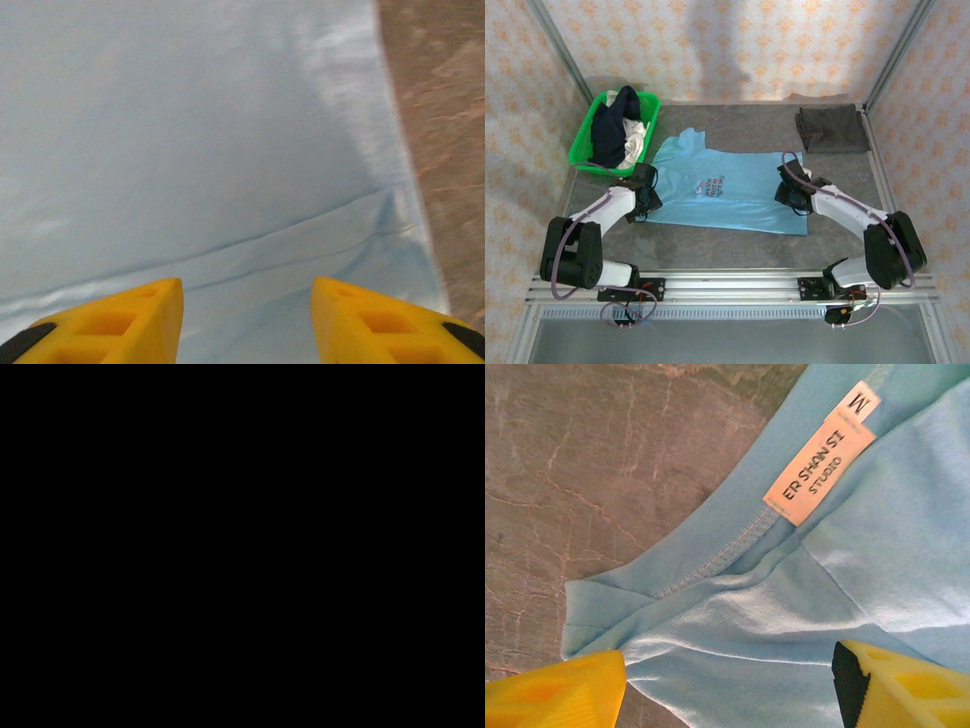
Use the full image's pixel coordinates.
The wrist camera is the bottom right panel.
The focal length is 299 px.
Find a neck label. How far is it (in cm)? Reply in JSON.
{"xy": [818, 478], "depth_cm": 10.7}
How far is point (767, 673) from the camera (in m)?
0.116
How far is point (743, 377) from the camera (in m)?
0.104
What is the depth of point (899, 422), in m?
0.104
